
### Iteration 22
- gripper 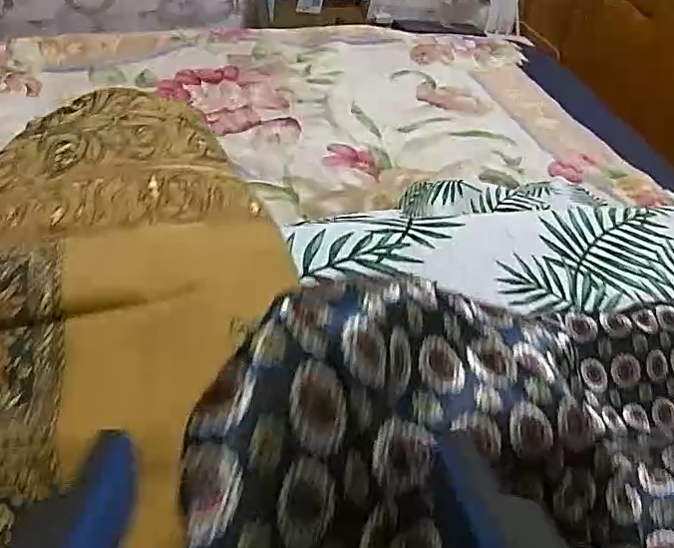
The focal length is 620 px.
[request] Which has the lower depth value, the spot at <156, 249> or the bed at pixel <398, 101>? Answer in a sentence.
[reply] Out of the spot at <156, 249> and the bed at pixel <398, 101>, closest to the camera is the spot at <156, 249>.
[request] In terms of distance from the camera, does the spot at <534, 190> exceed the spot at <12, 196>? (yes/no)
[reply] yes

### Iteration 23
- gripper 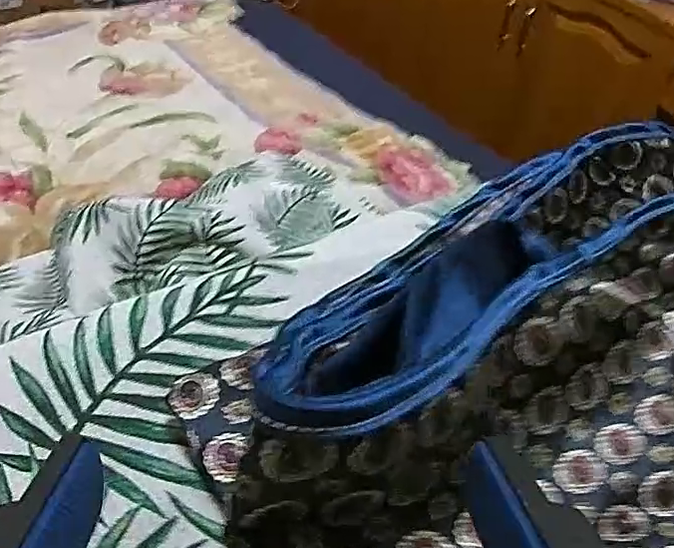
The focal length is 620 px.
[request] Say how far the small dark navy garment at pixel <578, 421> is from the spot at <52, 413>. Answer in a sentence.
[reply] The actual distance between the small dark navy garment at pixel <578, 421> and the spot at <52, 413> is close to 6.8 inches.
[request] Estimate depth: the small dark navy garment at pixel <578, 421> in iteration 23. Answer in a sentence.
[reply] Measured from the camera, the small dark navy garment at pixel <578, 421> in iteration 23 is 7.3 inches away.
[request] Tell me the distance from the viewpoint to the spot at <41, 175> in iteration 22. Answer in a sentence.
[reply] From the look of it, the spot at <41, 175> in iteration 22 is 10.1 inches from the camera.
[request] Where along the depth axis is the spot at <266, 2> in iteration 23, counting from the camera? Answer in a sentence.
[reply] The camera sees the spot at <266, 2> in iteration 23 at a depth of 52.9 inches.
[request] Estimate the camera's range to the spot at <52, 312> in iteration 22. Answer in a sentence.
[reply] The spot at <52, 312> in iteration 22 sits 7.8 inches from the camera.
